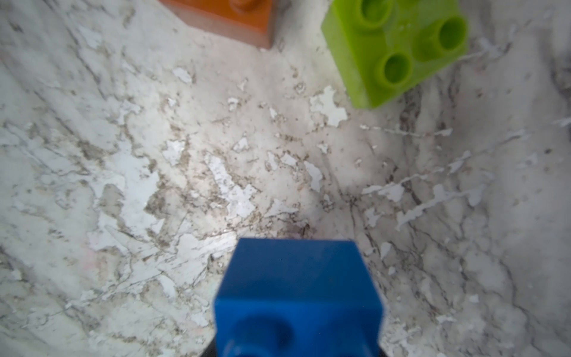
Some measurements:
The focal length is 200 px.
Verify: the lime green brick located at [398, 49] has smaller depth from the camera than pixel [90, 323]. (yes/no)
yes
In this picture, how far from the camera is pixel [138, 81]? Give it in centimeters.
7.8 centimeters
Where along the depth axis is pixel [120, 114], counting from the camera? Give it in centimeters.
8.1 centimeters
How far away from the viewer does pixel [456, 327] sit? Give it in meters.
0.121 meters
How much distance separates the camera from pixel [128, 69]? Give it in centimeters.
7.6 centimeters
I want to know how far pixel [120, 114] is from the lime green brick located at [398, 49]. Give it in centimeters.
10.2 centimeters
